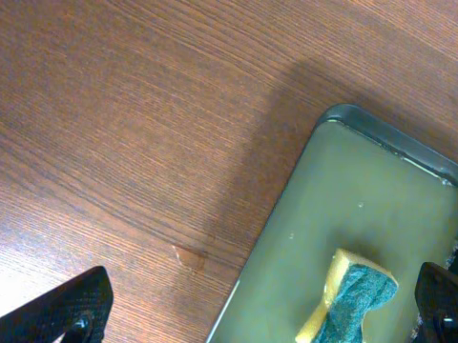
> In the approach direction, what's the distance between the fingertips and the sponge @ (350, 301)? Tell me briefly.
Along the gripper's pointing direction, the sponge @ (350, 301) lies ahead of the fingertips by 0.112 metres.
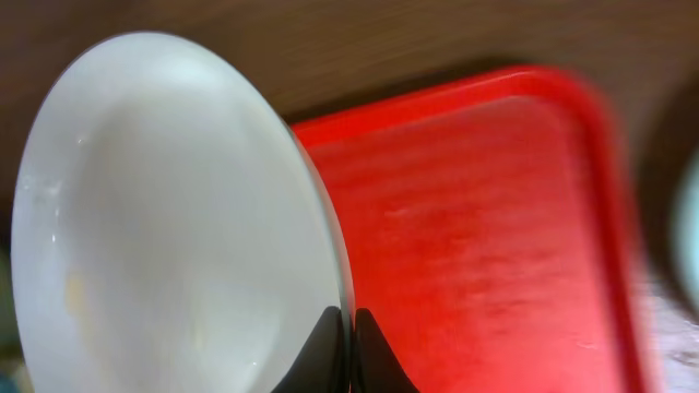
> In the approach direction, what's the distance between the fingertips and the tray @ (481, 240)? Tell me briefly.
Along the gripper's pointing direction, the tray @ (481, 240) lies ahead of the fingertips by 0.130 metres.
